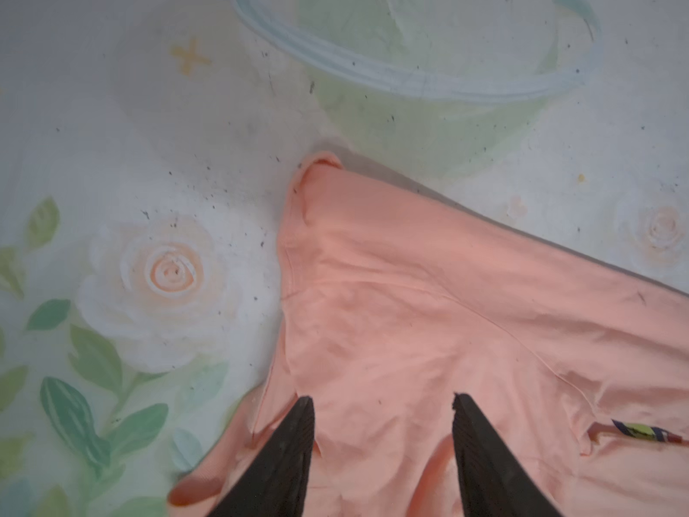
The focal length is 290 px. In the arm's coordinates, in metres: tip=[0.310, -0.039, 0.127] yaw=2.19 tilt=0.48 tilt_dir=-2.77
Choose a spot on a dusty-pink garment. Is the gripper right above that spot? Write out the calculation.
Dusty-pink garment: pixel (432, 305)
Spot straight below the gripper: (362, 326)
Offset right in the picture: about 0.053 m
Offset up in the picture: about 0.012 m
Picture right, in the arm's axes = (cos(yaw), sin(yaw)) = (cos(2.19), sin(2.19)) = (-0.580, 0.814)
Picture up, in the arm's axes = (-sin(yaw), cos(yaw)) = (-0.814, -0.580)
Move = offset right * picture right + offset up * picture up = 0.053 * (-0.580, 0.814) + 0.012 * (-0.814, -0.580) = (-0.041, 0.036) m
New position = tip + move = (0.310, -0.039) + (-0.041, 0.036) = (0.269, -0.003) m
Length of the move = sqrt((-0.041)^2 + 0.036^2) = 0.055 m
Lined up (within 0.02 m)? 0.055 >= 0.02, so no
